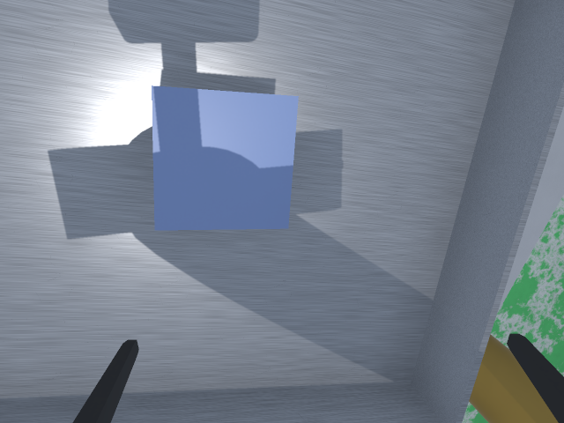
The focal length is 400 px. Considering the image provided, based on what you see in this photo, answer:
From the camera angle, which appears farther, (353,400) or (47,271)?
(353,400)

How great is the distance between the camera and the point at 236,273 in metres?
0.233

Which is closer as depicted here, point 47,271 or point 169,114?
point 169,114

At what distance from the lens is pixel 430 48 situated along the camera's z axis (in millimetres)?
221

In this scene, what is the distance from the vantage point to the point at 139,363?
9.24 inches

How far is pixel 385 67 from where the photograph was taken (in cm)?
21.8

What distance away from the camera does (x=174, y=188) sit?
15.5 centimetres

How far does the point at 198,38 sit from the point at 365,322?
0.199 meters

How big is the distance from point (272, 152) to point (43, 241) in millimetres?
131

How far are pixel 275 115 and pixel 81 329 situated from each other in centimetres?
16.3

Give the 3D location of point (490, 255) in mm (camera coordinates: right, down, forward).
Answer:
(120, 25, 228)

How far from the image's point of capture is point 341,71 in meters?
0.213

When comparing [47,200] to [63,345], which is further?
[63,345]

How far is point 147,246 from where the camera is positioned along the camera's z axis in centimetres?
21.6

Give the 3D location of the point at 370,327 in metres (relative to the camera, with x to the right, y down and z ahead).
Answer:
(0.060, 0.078, 0.267)

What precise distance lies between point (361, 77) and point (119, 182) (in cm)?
14.0

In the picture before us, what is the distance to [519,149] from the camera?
21.4 cm
